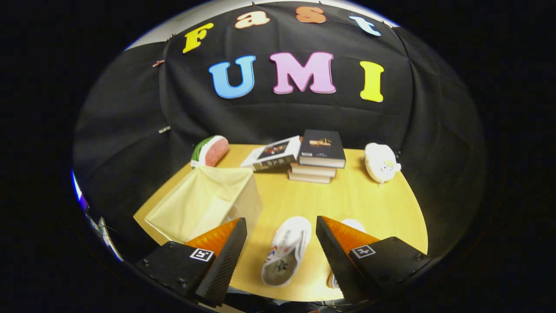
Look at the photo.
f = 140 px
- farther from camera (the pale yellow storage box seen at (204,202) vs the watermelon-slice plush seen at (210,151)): watermelon-slice plush
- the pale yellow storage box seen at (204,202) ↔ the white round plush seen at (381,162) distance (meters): 0.671
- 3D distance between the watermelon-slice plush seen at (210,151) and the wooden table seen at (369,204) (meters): 0.713
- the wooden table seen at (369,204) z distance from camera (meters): 0.386
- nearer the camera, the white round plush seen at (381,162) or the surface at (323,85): white round plush seen at (381,162)
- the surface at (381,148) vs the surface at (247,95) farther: surface at (247,95)
